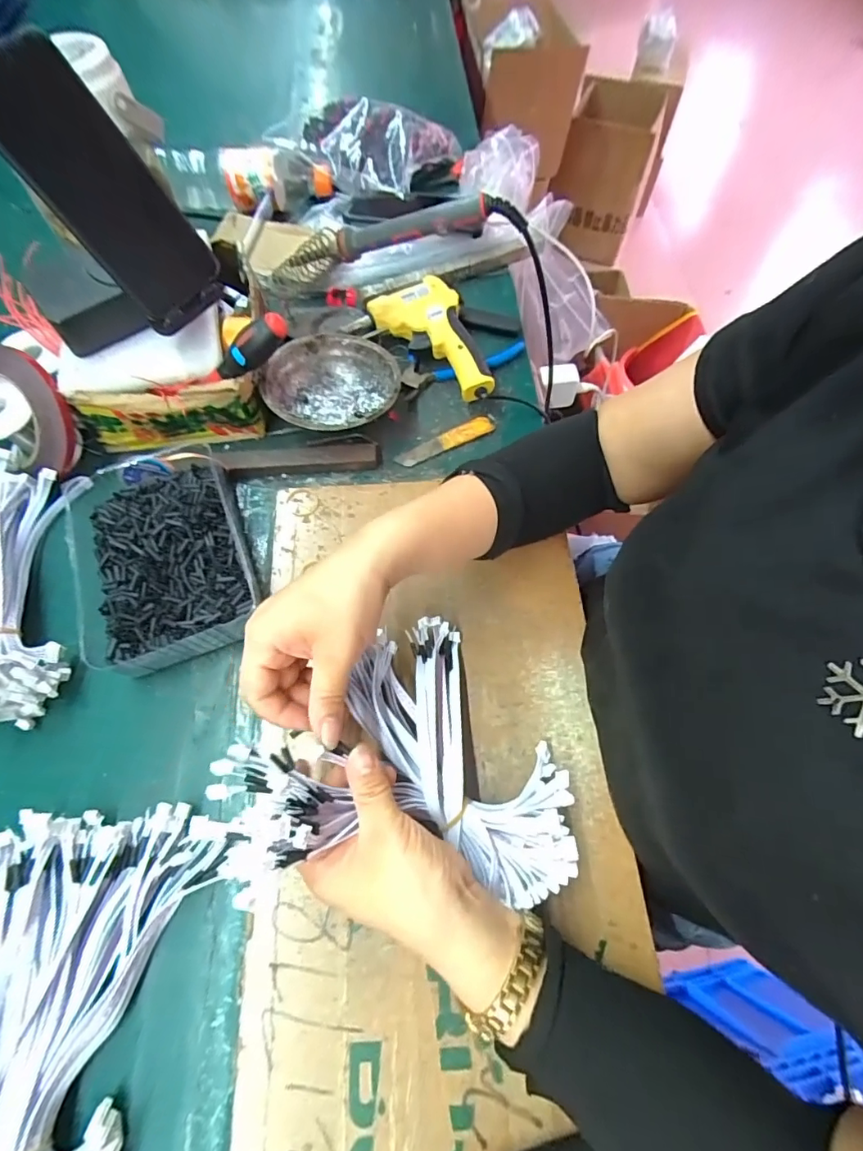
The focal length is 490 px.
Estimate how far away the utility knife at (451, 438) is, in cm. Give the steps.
Edges: (396, 463), (494, 419)
True size across the line of sight: about 10.4 cm
Size in pixels = sqrt((494 - 396)^2 + (463 - 419)^2) = 107 px
Distance from the camera = focal length * true size / size in pixels = 490 * 10.4 / 107 = 47.6 cm
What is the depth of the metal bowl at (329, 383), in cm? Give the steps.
Edges: (257, 383), (401, 383)
True size across the line of sight: about 13.9 cm
Size in pixels = 401 - 257 = 144 px
Distance from the camera = focal length * true size / size in pixels = 490 * 13.9 / 144 = 47.3 cm
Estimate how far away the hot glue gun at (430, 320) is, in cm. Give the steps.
Edges: (425, 276), (477, 400)
True size across the line of sight: about 14.0 cm
Size in pixels = sqrt((477 - 425)^2 + (400 - 276)^2) = 134 px
Distance from the camera = focal length * true size / size in pixels = 490 * 14.0 / 134 = 51.2 cm
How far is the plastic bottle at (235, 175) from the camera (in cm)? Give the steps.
Edges: (166, 182), (333, 177)
True size across the line of sight: about 21.2 cm
Size in pixels = sqrt((333 - 166)^2 + (182 - 177)^2) = 167 px
Distance from the camera = focal length * true size / size in pixels = 490 * 21.2 / 167 = 62.2 cm
